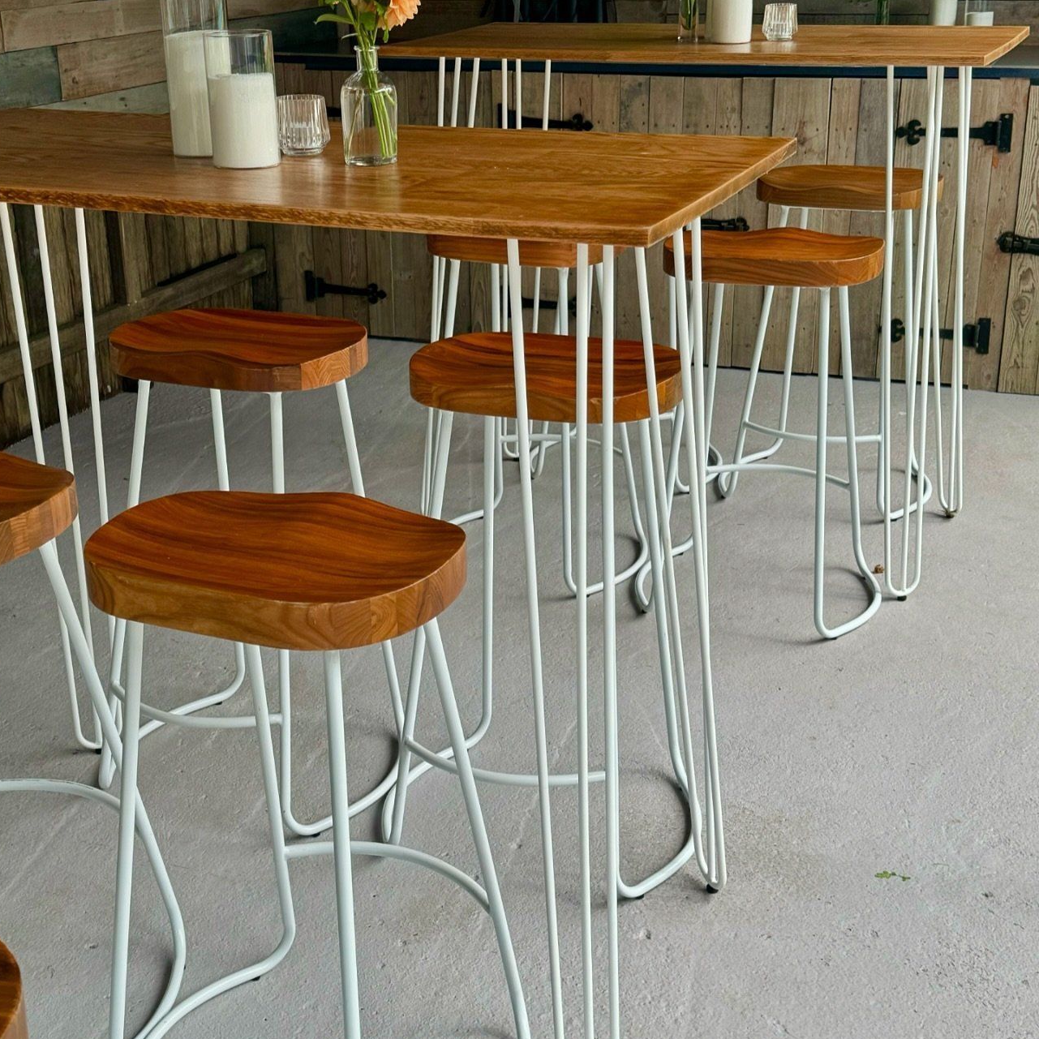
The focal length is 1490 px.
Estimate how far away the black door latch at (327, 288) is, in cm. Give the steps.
Opposite edges: (304, 286), (385, 290)
Physical size ≈ 28.3 cm
Size in the image = √((385 - 304)² + (290 - 286)²) = 81 px
Distance from the camera = focal length · physical size / size in the image = 1490 · 28.3 / 81 = 520.6 cm
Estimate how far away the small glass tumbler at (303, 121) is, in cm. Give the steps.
Opposite edges: (303, 94), (303, 156)
Physical size ≈ 9.4 cm
Size in the image = 156 - 94 = 62 px
Distance from the camera = focal length · physical size / size in the image = 1490 · 9.4 / 62 = 225.9 cm
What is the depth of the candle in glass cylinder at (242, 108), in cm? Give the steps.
Opposite edges: (236, 30), (246, 169)
Physical size ≈ 19.8 cm
Size in the image = √((246 - 236)² + (169 - 30)²) = 139 px
Distance from the camera = focal length · physical size / size in the image = 1490 · 19.8 / 139 = 212.2 cm
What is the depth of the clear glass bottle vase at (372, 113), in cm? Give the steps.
Opposite edges: (369, 47), (369, 166)
Physical size ≈ 17.0 cm
Size in the image = 166 - 47 = 119 px
Distance from the camera = focal length · physical size / size in the image = 1490 · 17.0 / 119 = 212.9 cm
